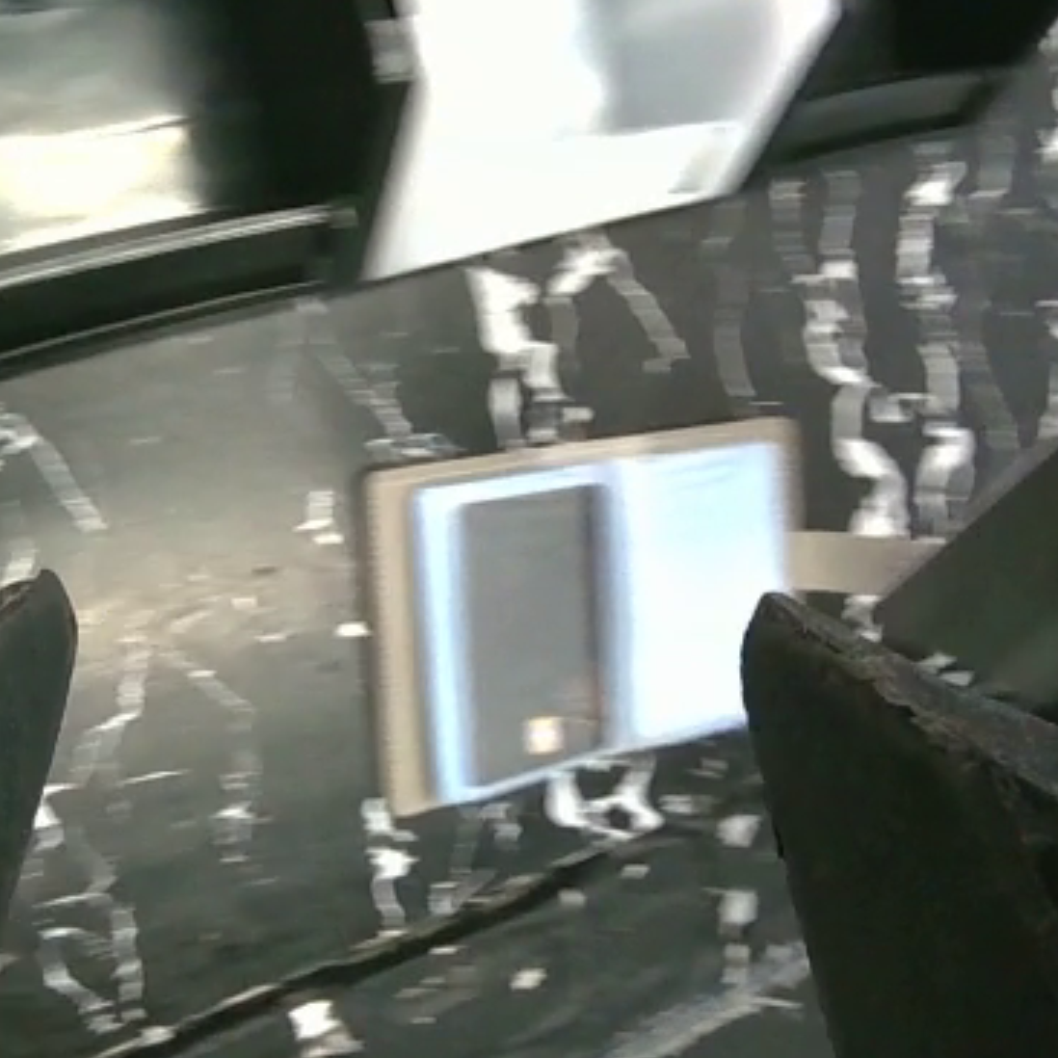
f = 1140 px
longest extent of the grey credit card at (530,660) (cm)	8
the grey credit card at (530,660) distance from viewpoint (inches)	13
